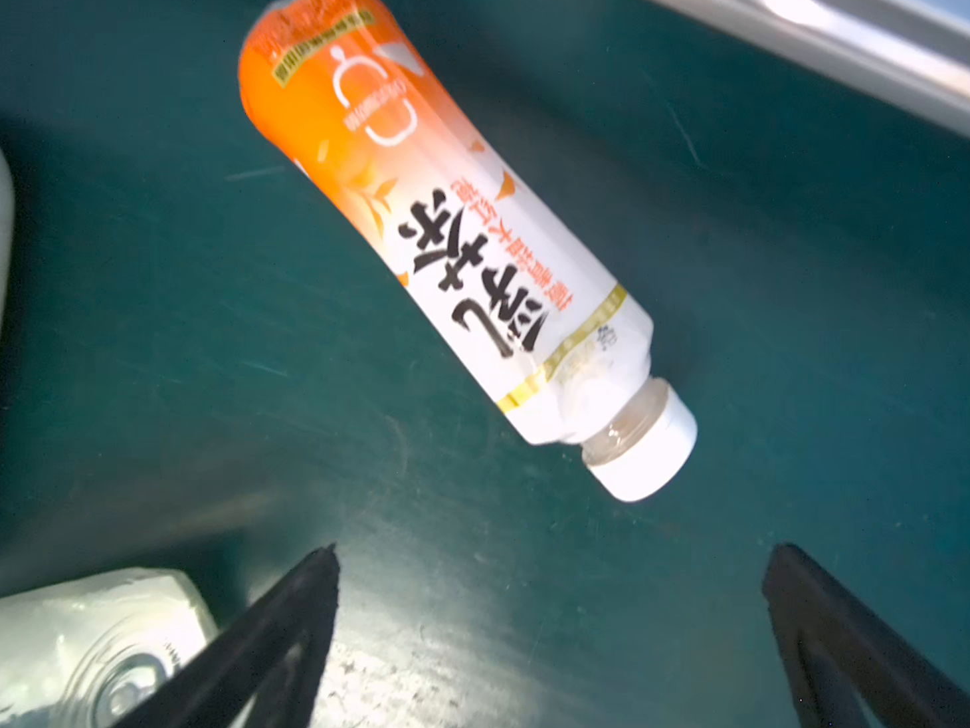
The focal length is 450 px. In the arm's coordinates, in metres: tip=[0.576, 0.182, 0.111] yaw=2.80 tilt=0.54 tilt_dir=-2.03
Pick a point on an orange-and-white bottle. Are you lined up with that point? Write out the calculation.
Orange-and-white bottle: pixel (539, 320)
Going straight down, the gripper lands at: (526, 479)
Gap right in the image: about 0.001 m
Gap up in the image: about 0.057 m
Image right, in the arm's axes = (cos(yaw), sin(yaw)) = (cos(2.80), sin(2.80)) = (-0.942, 0.335)
Image up, in the arm's axes = (-sin(yaw), cos(yaw)) = (-0.335, -0.942)
Move = gap right * image right + gap up * image up = 0.001 * (-0.942, 0.335) + 0.057 * (-0.335, -0.942) = (-0.020, -0.053) m
Target = tip + move = (0.576, 0.182) + (-0.020, -0.053) = (0.556, 0.129) m
Length of the move = sqrt((-0.020)^2 + (-0.053)^2) = 0.057 m
Lined up (within 0.02 m)? 0.057 >= 0.02, so no
